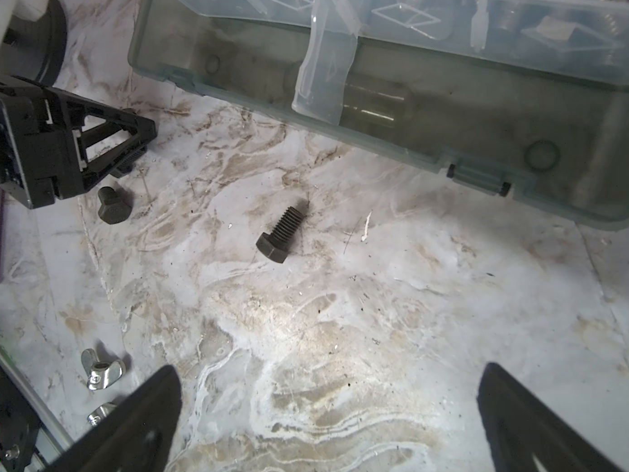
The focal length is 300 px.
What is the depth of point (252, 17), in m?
0.228
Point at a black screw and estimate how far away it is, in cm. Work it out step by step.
Position in the image: (271, 244)
Edge pixels: (267, 257), (292, 207)
Size in the image = sqrt((292 - 267)**2 + (257 - 207)**2) = 56 px
Real size ~ 3.5 cm
Depth = focal length * real size / size in the image = 300 * 3.5 / 56 = 18.8 cm
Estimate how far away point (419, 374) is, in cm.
17.9
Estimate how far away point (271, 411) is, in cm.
21.8
